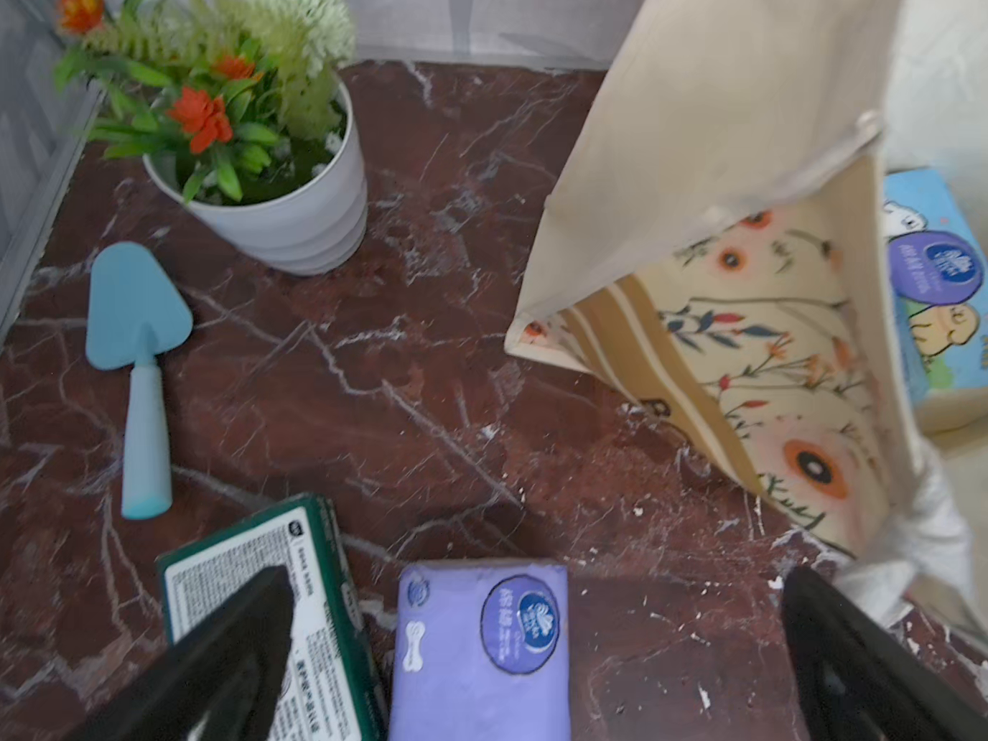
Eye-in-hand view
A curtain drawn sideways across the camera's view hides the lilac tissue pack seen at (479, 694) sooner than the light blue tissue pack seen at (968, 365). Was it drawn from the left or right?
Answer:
left
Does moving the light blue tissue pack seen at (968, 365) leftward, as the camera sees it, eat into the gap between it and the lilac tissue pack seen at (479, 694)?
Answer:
yes
